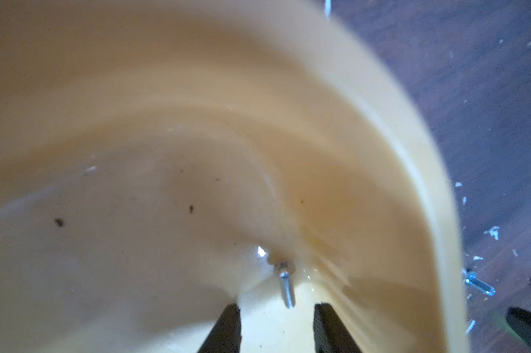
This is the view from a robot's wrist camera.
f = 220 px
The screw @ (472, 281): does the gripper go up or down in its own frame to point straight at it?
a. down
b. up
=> a
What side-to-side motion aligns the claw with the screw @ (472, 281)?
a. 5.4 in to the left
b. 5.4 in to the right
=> b
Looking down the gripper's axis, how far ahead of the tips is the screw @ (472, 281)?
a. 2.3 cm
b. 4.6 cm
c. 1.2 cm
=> b
